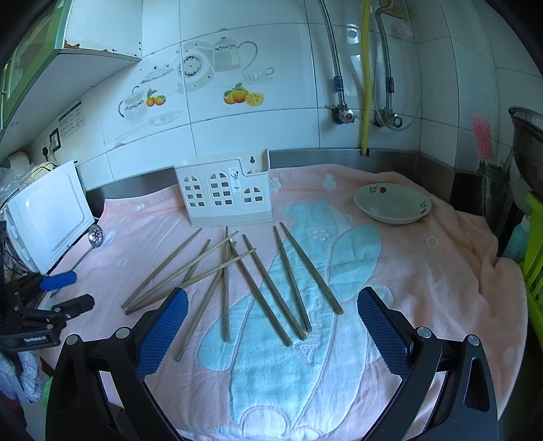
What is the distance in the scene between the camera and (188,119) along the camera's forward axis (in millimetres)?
462

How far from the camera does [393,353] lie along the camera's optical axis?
0.208 ft

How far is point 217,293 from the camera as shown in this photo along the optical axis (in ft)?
0.922

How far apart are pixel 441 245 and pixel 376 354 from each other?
0.791 feet

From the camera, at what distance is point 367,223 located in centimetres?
39.0

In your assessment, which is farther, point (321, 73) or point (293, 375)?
point (321, 73)

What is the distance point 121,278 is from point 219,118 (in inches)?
17.07

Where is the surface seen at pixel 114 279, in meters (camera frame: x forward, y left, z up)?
(0.311, 0.300, -0.093)

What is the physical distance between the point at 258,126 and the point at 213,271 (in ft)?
1.211

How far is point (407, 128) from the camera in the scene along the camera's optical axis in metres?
0.452

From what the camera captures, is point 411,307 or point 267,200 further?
point 267,200

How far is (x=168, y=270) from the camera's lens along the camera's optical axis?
1.080 ft

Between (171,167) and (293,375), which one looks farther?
(171,167)

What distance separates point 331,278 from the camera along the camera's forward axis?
283 mm

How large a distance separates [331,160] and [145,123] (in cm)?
52.8

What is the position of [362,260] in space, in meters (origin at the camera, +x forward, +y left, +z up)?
(0.304, -0.144, -0.046)

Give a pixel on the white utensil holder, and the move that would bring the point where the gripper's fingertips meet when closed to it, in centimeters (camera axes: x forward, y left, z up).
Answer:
(224, 197), offset (27.7, 9.4, 10.4)

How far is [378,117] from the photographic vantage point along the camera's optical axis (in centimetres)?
42.9
